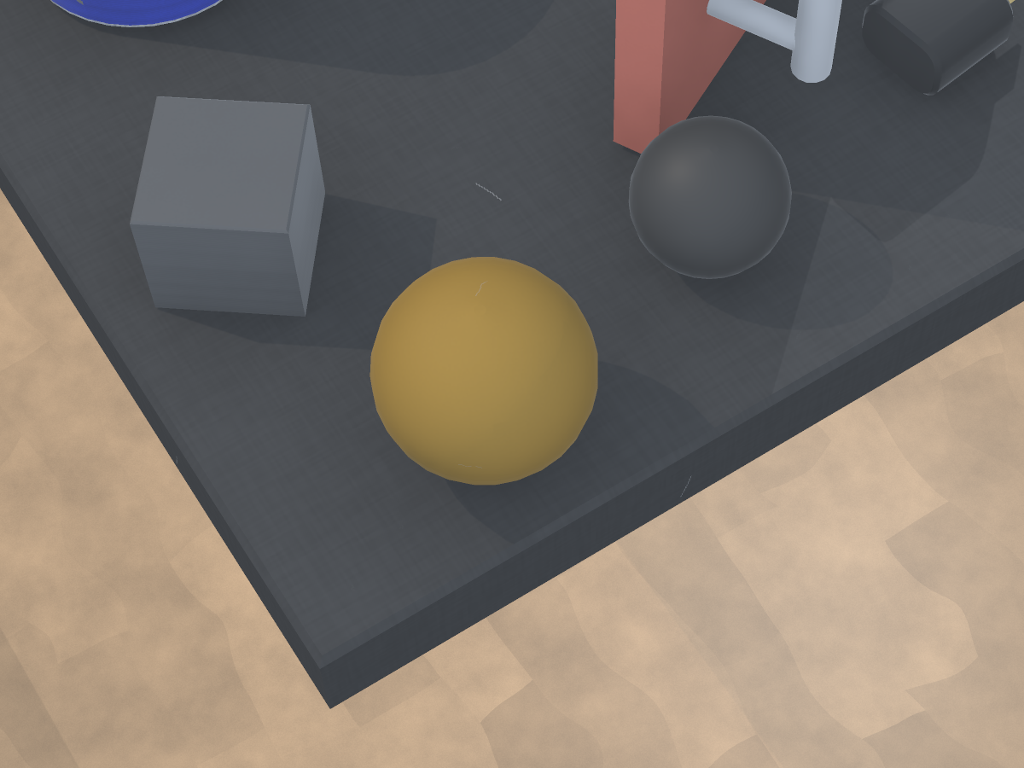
1. Work out whether the ball @ [484, 370] or the spot at [421, 145] is the more distant one.
The spot at [421, 145].
2. Let me know the depth of the block @ [229, 206]. No need to be exact.
~56 centimetres.
3. Depth ordering question: the spot at [515, 518] in front of the spot at [119, 660] relative to the camera? Answer yes or no.
Yes.
4. How much distance separates the camera from the spot at [879, 15]? No need to be exact.
~62 centimetres.
5. How far back from the spot at [445, 430] is the spot at [730, 671] along the optical axis? No need to be exact.
~97 centimetres.
6. How far into the scene is the spot at [676, 115], counting from the camera? No need to be exact.
~61 centimetres.
